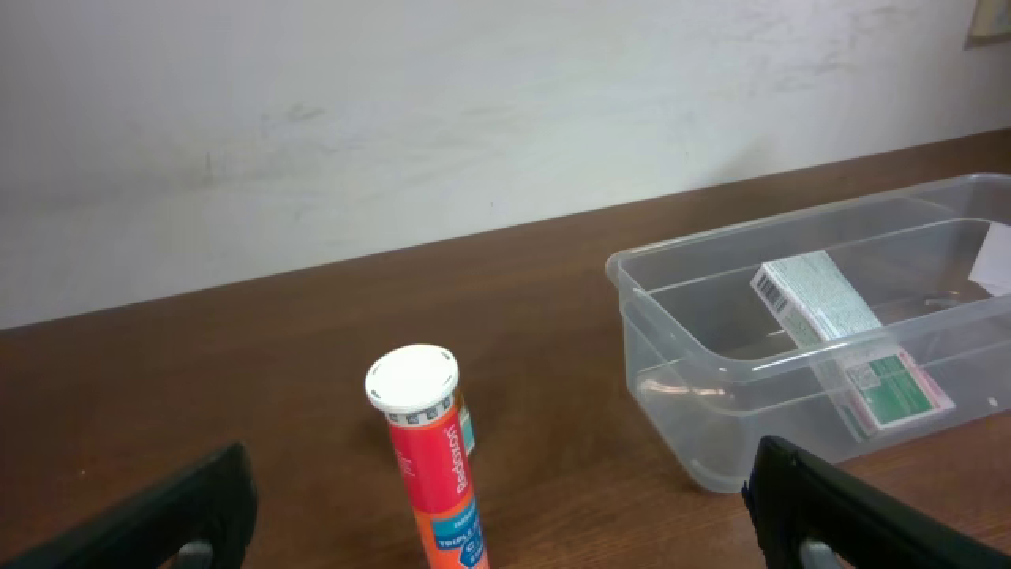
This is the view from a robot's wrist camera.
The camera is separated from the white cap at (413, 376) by 18.3 centimetres.
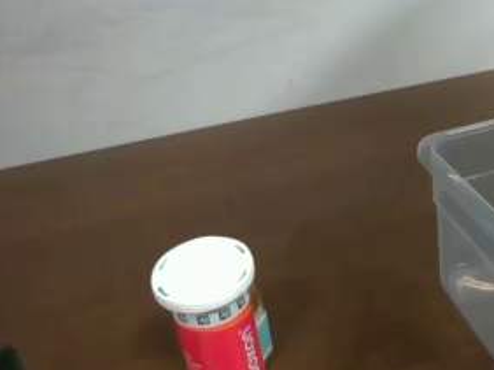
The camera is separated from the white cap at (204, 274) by 18.2 centimetres.
